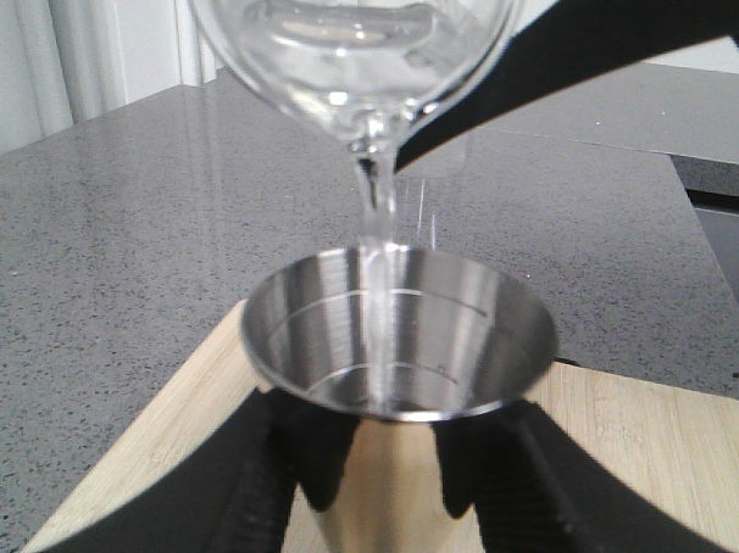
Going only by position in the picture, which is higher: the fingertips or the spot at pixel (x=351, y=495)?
The fingertips.
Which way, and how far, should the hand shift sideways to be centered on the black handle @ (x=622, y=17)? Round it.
Right by 4 cm.
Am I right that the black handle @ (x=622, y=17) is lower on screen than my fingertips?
No.
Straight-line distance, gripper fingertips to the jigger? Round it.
4 cm.
